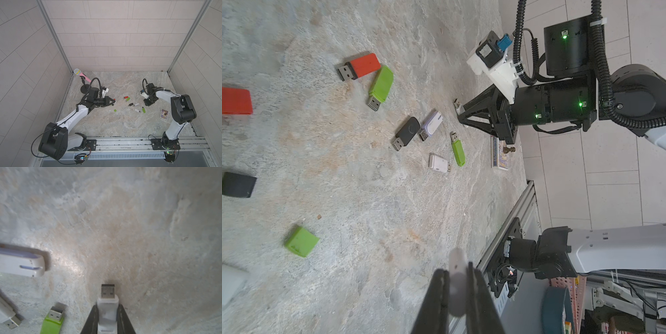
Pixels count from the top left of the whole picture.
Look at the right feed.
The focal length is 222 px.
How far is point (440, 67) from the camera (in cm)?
37.0
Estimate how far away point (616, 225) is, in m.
0.687
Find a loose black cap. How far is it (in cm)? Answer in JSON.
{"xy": [236, 184], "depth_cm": 14.7}
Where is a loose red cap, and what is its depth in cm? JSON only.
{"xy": [234, 100], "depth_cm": 15.2}
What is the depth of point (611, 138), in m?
0.630
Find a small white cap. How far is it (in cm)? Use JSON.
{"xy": [458, 283], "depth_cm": 8.3}
